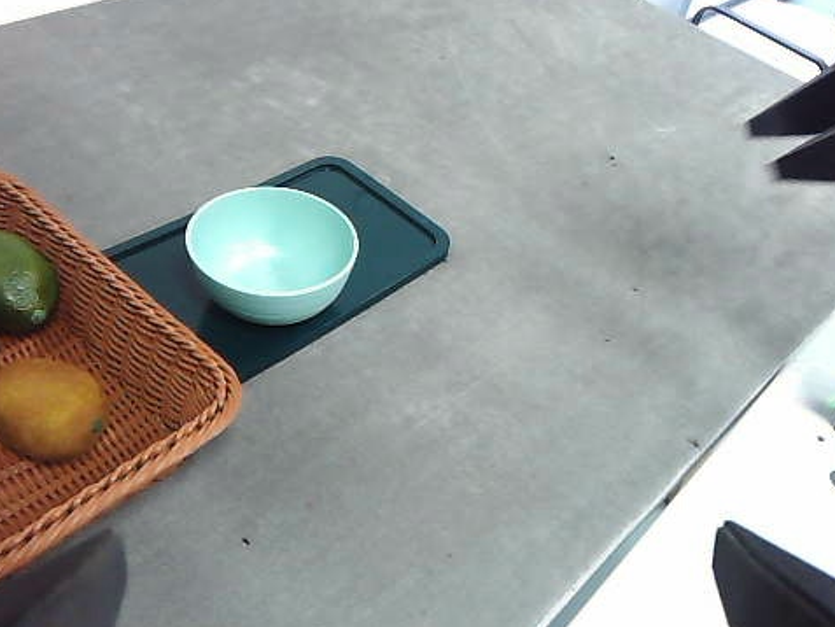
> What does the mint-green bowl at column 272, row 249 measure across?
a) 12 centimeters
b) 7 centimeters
a)
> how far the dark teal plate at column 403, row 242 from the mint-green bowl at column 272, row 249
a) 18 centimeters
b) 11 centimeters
b)
